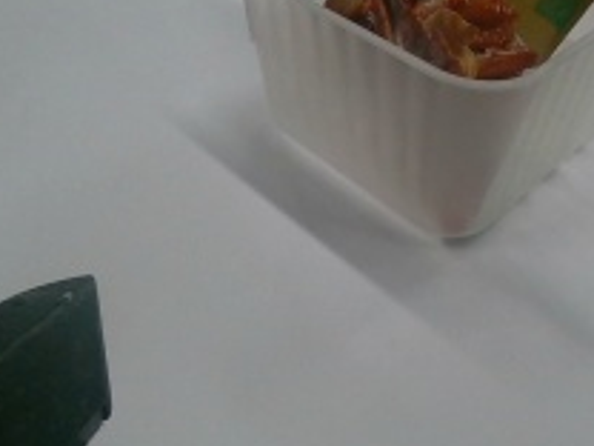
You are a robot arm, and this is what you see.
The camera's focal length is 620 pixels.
point (326, 287) depth:
25.8 centimeters
point (524, 347) depth:
23.3 centimeters
point (235, 381) depth:
23.2 centimeters
point (278, 47) depth:
26.7 centimeters
point (18, 341) depth:
7.0 centimeters
point (158, 338) depth:
24.7 centimeters
